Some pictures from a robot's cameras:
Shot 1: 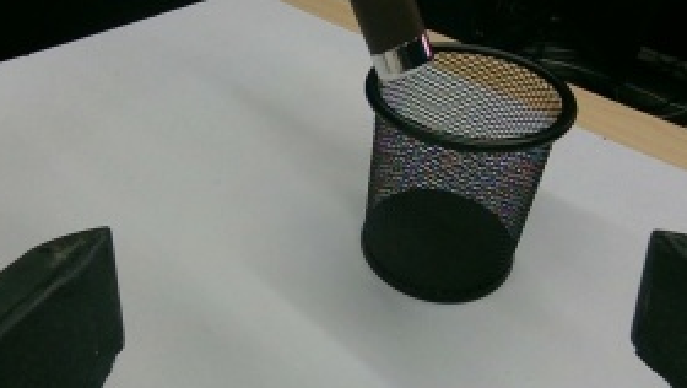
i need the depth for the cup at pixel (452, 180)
roughly 216 mm
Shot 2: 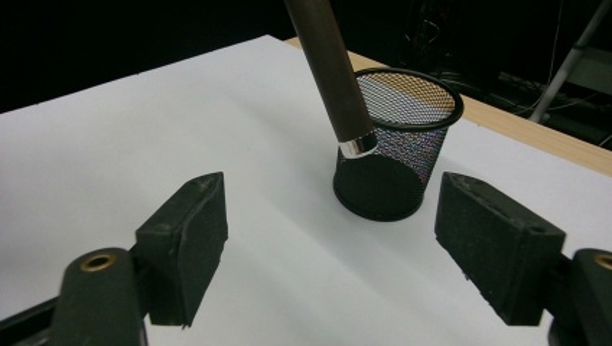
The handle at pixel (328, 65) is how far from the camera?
roughly 146 mm
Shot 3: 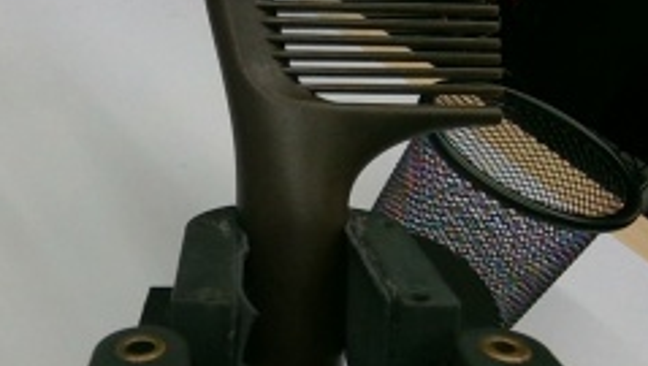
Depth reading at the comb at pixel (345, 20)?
roughly 81 mm
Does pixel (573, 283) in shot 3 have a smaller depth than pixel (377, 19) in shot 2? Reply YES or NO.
YES
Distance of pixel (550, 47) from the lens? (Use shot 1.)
roughly 1851 mm
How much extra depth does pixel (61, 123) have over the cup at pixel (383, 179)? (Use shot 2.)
roughly 130 mm
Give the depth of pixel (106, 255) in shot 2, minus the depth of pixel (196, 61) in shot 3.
-333 mm
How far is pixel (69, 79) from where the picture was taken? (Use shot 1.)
roughly 424 mm
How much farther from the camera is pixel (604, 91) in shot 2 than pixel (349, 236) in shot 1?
920 mm
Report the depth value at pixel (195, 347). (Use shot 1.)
roughly 240 mm
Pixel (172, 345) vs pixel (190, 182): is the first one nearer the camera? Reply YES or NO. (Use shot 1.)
YES
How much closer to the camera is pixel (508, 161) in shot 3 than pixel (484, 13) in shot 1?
1500 mm
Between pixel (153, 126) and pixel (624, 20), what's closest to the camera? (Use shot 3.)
pixel (153, 126)
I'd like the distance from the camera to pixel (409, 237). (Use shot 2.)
roughly 252 mm
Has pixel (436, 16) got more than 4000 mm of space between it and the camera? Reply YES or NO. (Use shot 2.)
NO
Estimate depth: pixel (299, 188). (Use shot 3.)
roughly 77 mm
